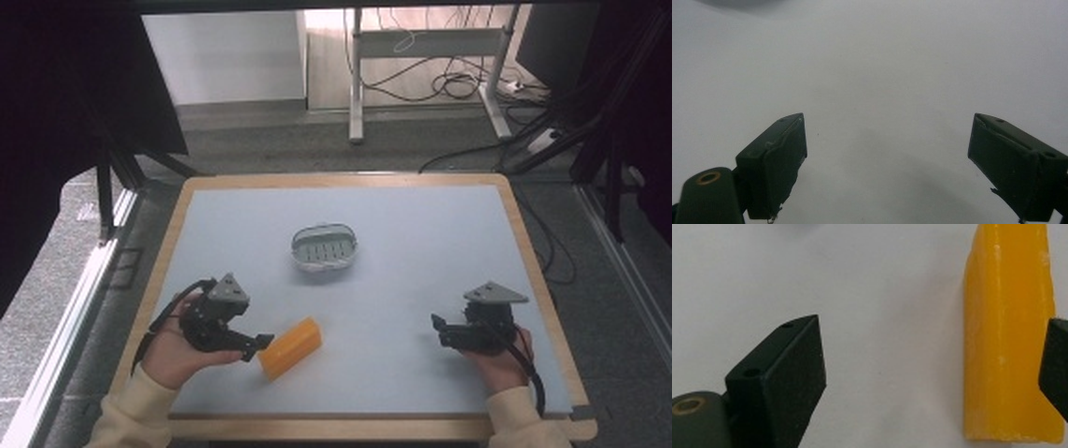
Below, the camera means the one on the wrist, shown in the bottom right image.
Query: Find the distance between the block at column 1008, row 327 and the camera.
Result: ~13.1 cm.
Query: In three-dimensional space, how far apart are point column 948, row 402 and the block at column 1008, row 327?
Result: ~7.2 cm.
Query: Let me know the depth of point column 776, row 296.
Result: ~21.9 cm.
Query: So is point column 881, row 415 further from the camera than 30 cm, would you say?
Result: No.
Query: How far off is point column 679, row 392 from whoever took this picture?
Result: ~20.4 cm.
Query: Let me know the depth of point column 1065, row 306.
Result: ~19.9 cm.
